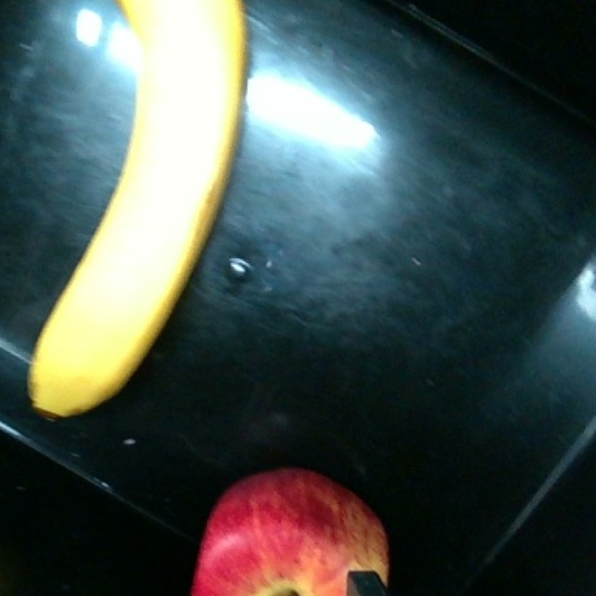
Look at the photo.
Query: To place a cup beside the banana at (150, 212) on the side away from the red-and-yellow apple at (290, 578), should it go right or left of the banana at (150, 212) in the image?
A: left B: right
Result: A: left
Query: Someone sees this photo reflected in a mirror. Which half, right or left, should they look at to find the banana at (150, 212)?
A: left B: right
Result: B: right
